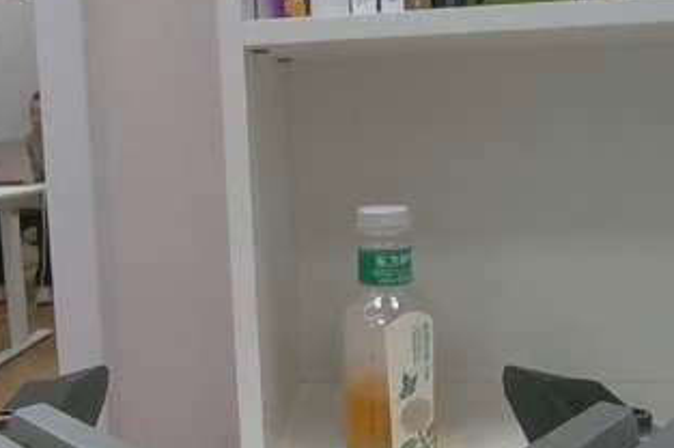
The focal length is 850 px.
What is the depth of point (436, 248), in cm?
84.6
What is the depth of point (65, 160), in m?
0.890
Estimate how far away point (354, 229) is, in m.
0.856
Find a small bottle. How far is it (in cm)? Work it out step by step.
Position in the image: (386, 328)
Edge pixels: (346, 331), (432, 329)
Apparent size = √((432 - 346)² + (331 - 329)²) = 86 px
Physical size ≈ 6.4 cm
Depth = focal length · physical size / apparent size = 850 · 6.4 / 86 = 63.3 cm
